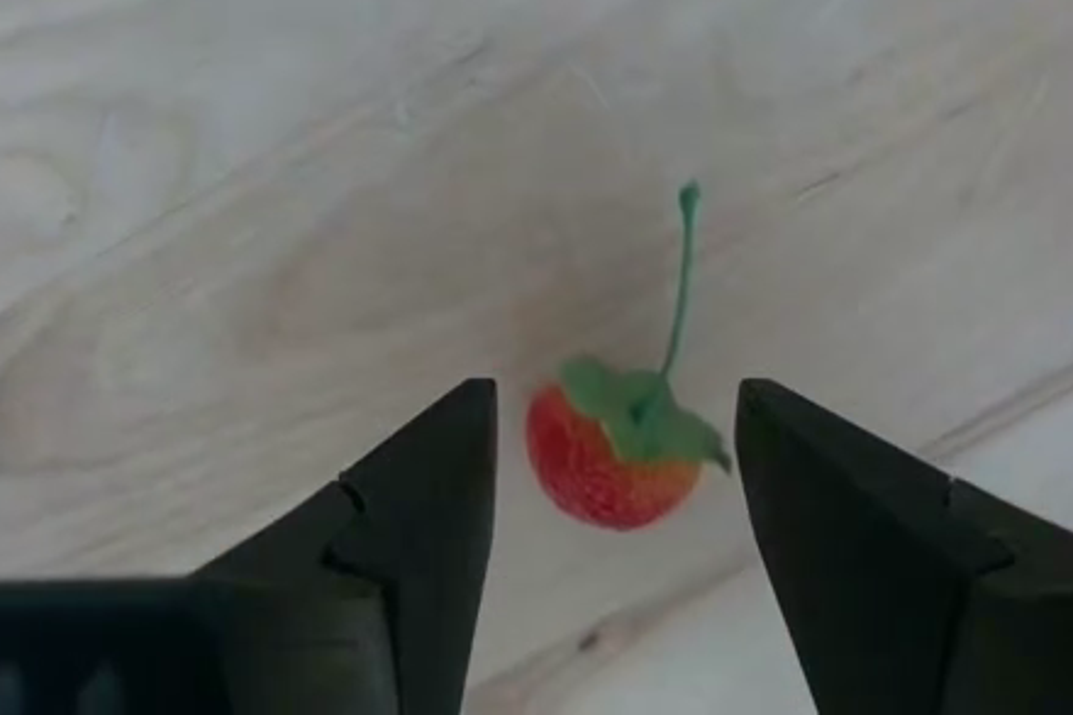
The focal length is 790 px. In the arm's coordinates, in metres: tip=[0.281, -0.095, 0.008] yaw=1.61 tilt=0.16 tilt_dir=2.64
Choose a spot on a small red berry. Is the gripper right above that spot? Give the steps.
Small red berry: at (601, 457)
Going straight down, the gripper lands at: (609, 380)
Gap right in the picture ≈ -0.001 m
Gap up in the picture ≈ -0.011 m
Picture right, in the arm's axes = (cos(yaw), sin(yaw)) = (cos(1.61), sin(1.61)) = (-0.039, 0.999)
Picture up, in the arm's axes = (-sin(yaw), cos(yaw)) = (-0.999, -0.039)
Move = gap right × picture right + gap up × picture up = -0.001 × (-0.039, 0.999) + (-0.011) × (-0.999, -0.039) = (0.011, -0.001) m
Target = tip + move = (0.281, -0.095) + (0.011, -0.001) = (0.292, -0.096) m
Distance to move = √(0.011² + (-0.001)²) = 0.011 m
Lined up (within 0.02 m)? 0.011 < 0.02, so yes
